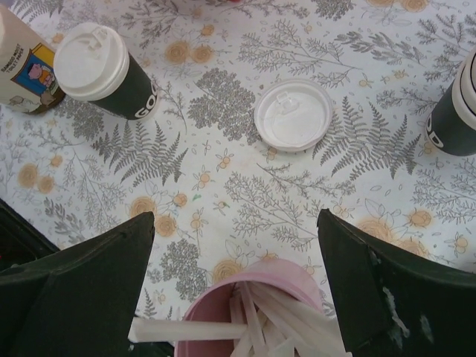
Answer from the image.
Prompt: If a laser pointer's dot moved from the round white lid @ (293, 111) to the cup on a screen displaying this picture, would it travel right or left?
Response: left

Prompt: Which side of the frame, right or left, would you cut away to lose the cup while keeping the round white lid?
Response: left

